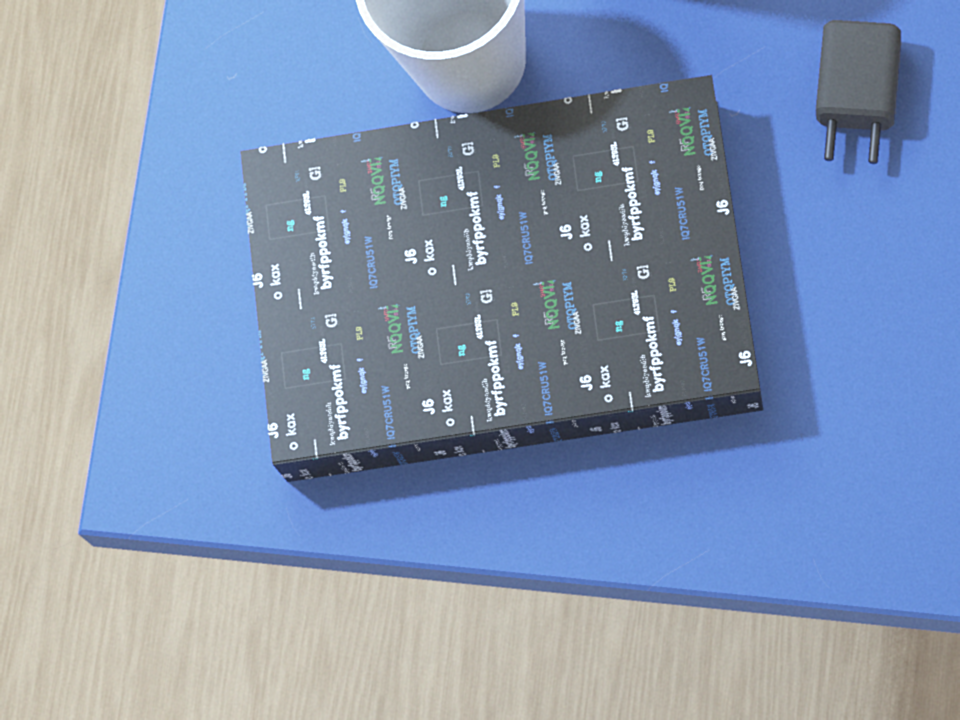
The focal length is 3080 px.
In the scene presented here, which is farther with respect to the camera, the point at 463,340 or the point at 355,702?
the point at 355,702

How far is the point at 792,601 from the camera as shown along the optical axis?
129.1cm

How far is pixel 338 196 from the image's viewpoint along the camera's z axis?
1.33 meters

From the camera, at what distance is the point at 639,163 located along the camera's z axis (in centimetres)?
131.7

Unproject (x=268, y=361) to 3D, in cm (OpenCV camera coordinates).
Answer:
(-9.0, 0.1, 131.6)

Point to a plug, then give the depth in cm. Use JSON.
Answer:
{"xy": [858, 80], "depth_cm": 132.5}

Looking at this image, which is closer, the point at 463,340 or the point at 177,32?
the point at 463,340

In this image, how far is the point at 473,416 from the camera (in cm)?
129.6

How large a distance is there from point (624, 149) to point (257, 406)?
7.69 inches

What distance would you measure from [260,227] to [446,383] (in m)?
0.11

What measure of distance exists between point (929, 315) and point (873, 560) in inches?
4.31

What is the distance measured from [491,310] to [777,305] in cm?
12.4

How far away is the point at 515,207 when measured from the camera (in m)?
1.32

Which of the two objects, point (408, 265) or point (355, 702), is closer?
point (408, 265)

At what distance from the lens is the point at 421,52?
4.195 feet

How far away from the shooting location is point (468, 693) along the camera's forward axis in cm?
211.2

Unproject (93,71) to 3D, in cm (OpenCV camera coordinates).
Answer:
(-28.6, -21.3, 227.7)

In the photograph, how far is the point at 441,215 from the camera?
1.32 meters
